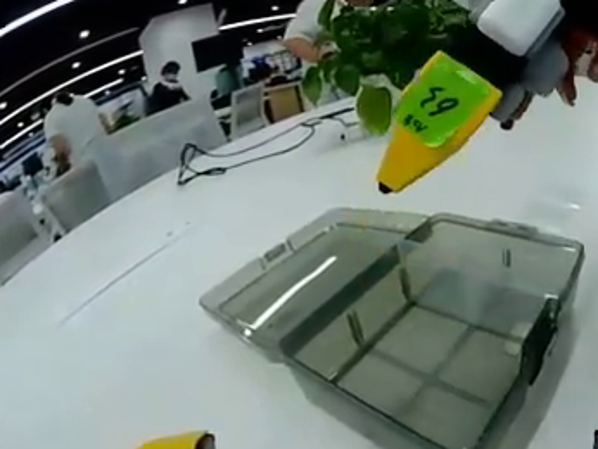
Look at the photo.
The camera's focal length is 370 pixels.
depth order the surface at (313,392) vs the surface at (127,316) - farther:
surface at (127,316)
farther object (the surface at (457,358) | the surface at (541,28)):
surface at (457,358)
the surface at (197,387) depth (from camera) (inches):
9
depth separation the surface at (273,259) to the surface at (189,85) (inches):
157
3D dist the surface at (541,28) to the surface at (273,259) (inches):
10
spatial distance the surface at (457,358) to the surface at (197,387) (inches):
7
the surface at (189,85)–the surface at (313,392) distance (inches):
187
